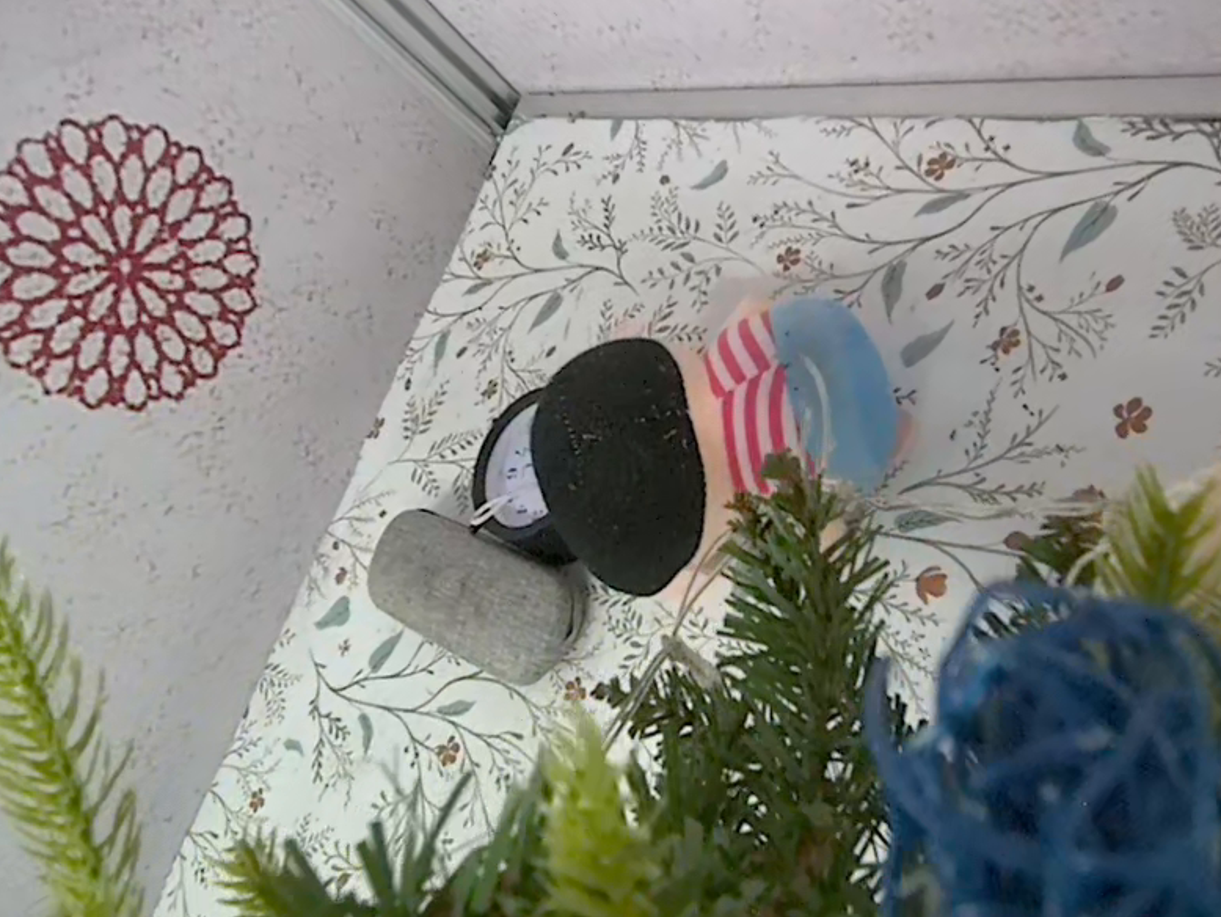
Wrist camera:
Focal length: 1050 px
Compared to 4 centimetres, is the grey cylinder wider? Write 1 for yes and 0 for no. 1
Depth estimate for the striped plush toy, please. (Unit: cm) Number only. 46.8
What's the camera depth reading for the grey cylinder? (Unit: cm) Number only. 57.5
